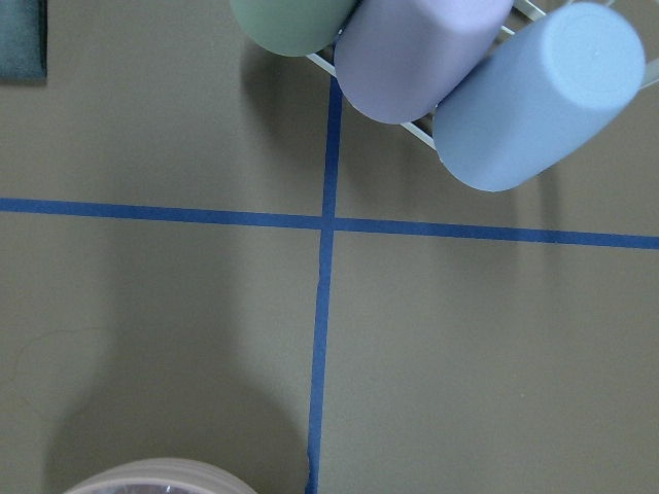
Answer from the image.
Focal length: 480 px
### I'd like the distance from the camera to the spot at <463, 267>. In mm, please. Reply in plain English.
The spot at <463, 267> is at a depth of 375 mm.

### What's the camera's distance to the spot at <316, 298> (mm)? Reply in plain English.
The camera is separated from the spot at <316, 298> by 370 mm.

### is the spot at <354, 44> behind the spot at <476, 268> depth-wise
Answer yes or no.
no

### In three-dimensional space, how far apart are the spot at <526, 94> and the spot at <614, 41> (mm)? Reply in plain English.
The direct distance between the spot at <526, 94> and the spot at <614, 41> works out to 42 mm.

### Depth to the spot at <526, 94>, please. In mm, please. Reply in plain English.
The camera is separated from the spot at <526, 94> by 225 mm.

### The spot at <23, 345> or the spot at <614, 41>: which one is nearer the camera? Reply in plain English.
Comparing the spot at <23, 345> and the spot at <614, 41>, the smaller distance from the camera belongs to the spot at <614, 41>.

